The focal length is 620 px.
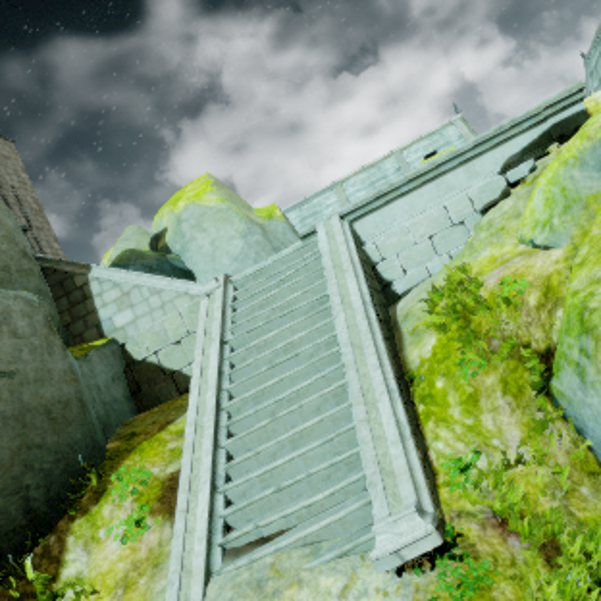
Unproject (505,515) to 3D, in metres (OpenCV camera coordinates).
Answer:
(2.17, 2.25, 6.16)

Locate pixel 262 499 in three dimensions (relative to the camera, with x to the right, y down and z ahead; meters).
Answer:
(-0.39, 2.43, 7.71)

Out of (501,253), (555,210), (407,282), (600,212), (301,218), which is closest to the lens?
(600,212)

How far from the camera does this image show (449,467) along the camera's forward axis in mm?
6923

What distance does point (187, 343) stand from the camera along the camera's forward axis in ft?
40.3

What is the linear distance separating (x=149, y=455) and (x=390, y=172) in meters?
45.2

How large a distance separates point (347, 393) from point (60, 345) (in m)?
4.36

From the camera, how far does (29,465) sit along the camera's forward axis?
28.6 ft

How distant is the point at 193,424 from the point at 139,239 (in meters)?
35.6

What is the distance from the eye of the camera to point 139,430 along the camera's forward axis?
10.6 metres

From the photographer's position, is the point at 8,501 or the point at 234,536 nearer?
the point at 234,536

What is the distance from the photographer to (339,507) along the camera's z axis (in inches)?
274

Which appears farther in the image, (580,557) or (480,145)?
(480,145)

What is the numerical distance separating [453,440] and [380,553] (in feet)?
6.54

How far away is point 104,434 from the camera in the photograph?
10.3 meters

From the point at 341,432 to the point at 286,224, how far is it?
14084 mm

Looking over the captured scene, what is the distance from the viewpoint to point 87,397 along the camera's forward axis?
1004 centimetres

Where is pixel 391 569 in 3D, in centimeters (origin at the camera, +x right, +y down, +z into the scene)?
(95, 268, 606)

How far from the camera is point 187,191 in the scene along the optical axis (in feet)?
78.3

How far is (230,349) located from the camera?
1073 cm

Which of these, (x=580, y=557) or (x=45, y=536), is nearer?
(x=580, y=557)

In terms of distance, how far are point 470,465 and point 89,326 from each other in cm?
865

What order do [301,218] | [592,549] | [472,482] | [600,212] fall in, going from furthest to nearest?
[301,218] > [600,212] > [472,482] > [592,549]
